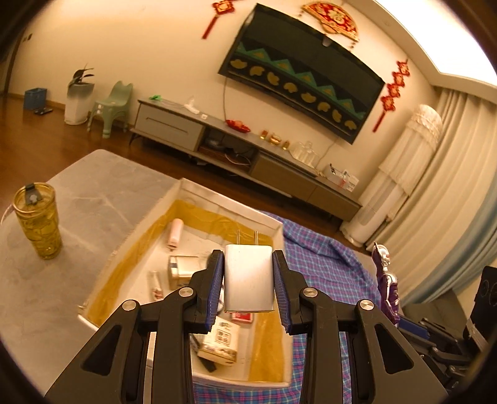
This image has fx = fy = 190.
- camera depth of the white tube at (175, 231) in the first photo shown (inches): 14
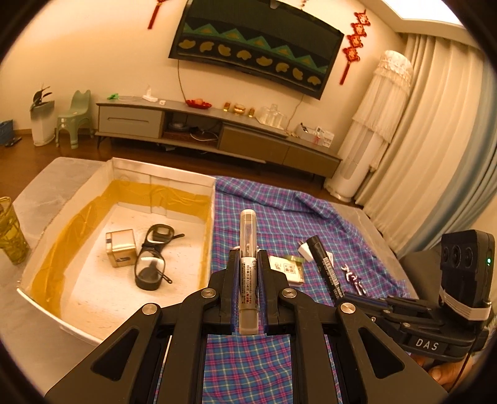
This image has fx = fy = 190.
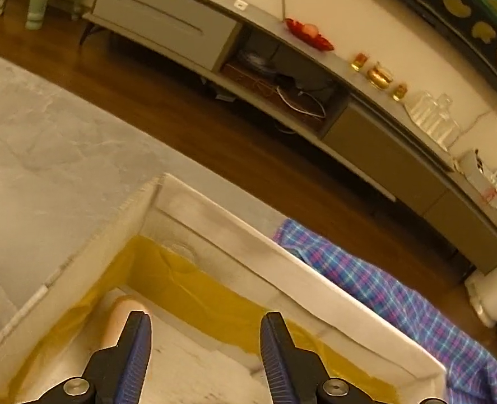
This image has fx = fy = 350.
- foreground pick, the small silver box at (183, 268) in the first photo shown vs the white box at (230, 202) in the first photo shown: small silver box
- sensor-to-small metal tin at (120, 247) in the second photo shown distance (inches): 10
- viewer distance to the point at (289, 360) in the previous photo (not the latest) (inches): 9
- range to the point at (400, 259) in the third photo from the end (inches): 55
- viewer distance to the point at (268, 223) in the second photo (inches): 19
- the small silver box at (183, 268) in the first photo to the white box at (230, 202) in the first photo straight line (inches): 6
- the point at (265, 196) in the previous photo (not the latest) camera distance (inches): 22
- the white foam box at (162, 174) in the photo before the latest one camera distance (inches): 13
